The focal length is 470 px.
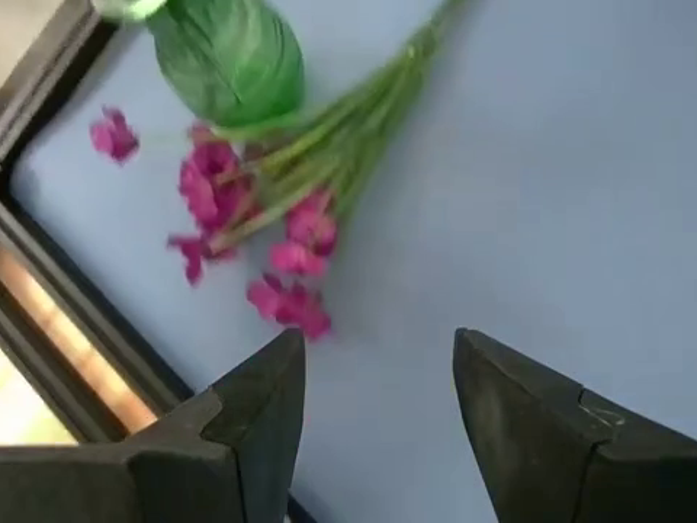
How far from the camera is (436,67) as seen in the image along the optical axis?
28.5 centimetres

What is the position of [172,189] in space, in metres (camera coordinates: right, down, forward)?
(-0.121, -0.049, 0.320)

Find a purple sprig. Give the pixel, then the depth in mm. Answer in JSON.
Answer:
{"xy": [304, 257], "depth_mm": 262}

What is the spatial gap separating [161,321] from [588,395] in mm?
293

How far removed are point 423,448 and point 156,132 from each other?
27.2 centimetres

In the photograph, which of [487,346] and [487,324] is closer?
[487,346]

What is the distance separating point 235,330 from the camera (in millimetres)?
303

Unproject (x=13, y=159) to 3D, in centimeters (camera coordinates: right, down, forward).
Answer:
(-25.0, -7.7, 34.3)

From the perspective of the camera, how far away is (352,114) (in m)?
0.274

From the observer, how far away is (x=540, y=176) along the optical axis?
26.7cm

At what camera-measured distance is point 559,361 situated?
25.8cm

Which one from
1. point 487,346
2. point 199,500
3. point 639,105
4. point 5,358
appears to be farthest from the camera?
point 5,358

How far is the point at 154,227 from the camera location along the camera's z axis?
32.1 cm

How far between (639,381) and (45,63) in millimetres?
439

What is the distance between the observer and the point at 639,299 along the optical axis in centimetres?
25.1

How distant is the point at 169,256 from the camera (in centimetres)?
31.8

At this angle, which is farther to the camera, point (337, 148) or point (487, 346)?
point (337, 148)

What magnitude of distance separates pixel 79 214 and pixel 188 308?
112 mm
